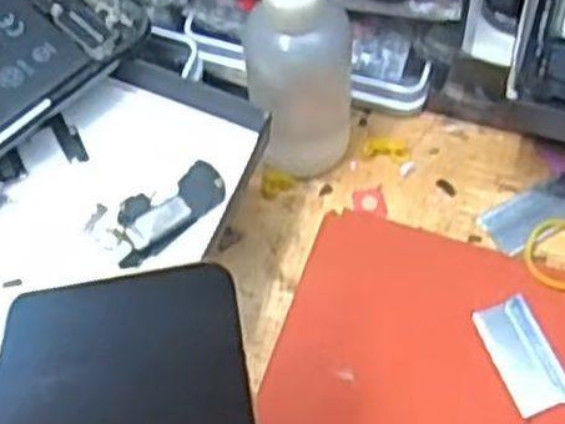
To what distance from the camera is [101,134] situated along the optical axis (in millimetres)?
321

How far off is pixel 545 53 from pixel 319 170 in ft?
0.295

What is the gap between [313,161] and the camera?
0.347 metres

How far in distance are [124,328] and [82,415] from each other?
22mm

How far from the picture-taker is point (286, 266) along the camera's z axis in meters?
0.338

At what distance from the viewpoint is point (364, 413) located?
1.000 feet

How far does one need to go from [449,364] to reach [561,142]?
103 millimetres

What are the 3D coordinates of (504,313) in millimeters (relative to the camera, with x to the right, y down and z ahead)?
(75, 35, 321)

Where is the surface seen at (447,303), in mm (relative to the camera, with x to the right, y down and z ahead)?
(56, 31, 324)

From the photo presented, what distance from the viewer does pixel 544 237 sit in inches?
13.40

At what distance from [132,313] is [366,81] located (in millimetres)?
170

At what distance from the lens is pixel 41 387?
0.212 metres

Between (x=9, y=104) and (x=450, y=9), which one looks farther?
(x=450, y=9)

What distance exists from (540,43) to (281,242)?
0.114 metres

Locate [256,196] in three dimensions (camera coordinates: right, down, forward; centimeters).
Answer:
(-1.0, -0.6, 35.2)

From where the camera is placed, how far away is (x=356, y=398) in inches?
12.12

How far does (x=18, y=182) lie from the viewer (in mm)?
310

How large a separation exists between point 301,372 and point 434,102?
0.404 ft

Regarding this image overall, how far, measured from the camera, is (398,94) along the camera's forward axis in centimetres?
35.9
